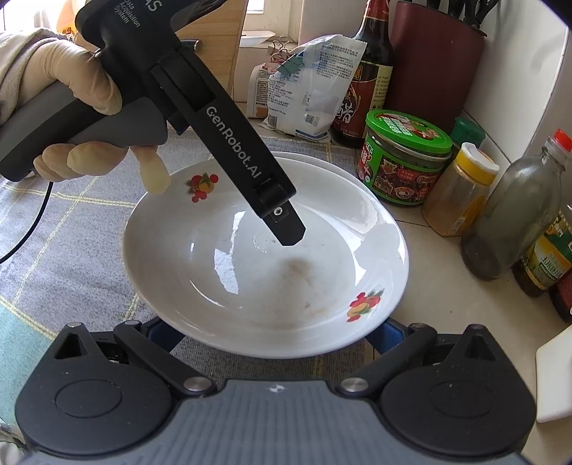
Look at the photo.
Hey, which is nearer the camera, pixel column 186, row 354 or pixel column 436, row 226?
Pixel column 186, row 354
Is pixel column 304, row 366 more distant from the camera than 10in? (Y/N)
N
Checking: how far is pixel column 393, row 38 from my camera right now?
Roughly 9.3in
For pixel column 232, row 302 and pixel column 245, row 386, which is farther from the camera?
Pixel column 232, row 302
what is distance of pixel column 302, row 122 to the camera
Roughly 12.5in
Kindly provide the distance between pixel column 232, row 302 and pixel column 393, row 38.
Roughly 13.9in
